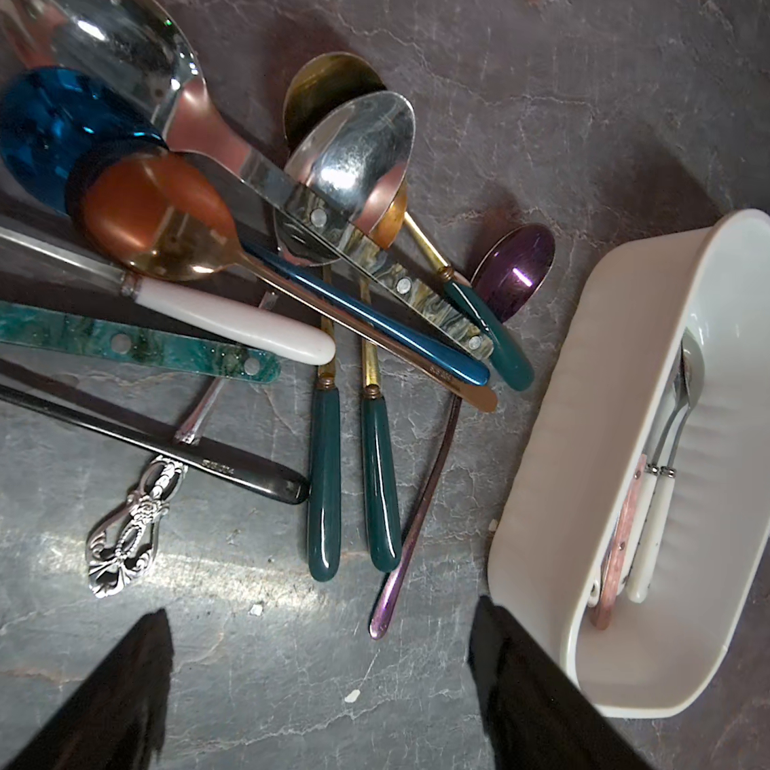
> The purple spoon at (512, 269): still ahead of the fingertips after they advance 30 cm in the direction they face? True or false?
false
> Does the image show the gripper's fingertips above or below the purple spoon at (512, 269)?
below
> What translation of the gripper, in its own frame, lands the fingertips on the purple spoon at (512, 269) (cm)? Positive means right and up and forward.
(8.9, 3.1, 15.1)
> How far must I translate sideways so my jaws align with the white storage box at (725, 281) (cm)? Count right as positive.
25.8
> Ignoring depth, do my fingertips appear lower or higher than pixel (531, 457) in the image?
lower
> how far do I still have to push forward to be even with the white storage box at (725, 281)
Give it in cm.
22.4
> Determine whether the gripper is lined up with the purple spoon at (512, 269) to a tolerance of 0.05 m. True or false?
false
